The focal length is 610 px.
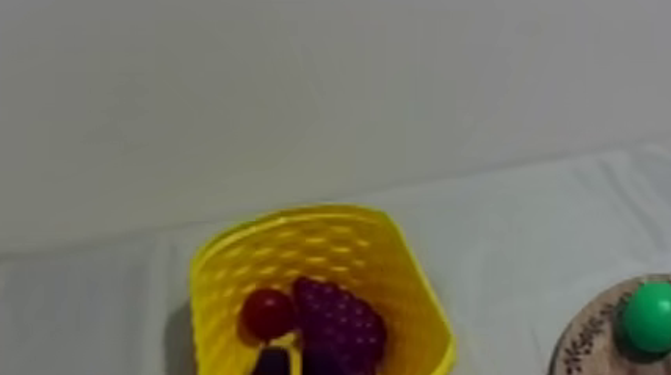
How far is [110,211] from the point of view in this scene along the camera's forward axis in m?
0.712

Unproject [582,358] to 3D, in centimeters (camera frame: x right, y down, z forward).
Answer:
(23.3, 15.5, 51.6)

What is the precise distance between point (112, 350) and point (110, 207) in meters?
0.198

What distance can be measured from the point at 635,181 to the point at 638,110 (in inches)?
4.53

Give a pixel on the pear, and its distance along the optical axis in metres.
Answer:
(656, 317), 0.499 metres

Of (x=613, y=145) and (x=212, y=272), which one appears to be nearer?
(x=212, y=272)

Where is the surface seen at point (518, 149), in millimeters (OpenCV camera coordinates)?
(241, -51, 774)

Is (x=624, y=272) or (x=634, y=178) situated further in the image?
(x=634, y=178)

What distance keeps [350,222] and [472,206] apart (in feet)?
0.688

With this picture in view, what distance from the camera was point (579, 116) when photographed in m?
0.767

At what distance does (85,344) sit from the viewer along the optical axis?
0.593 metres

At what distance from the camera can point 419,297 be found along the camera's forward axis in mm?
486

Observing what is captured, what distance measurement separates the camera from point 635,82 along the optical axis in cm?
75.6

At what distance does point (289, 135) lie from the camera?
70.8cm

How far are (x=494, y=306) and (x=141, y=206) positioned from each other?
429 mm

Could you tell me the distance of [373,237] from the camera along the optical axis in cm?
56.5

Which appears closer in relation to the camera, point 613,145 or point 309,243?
point 309,243

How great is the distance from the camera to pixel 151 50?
62.4cm
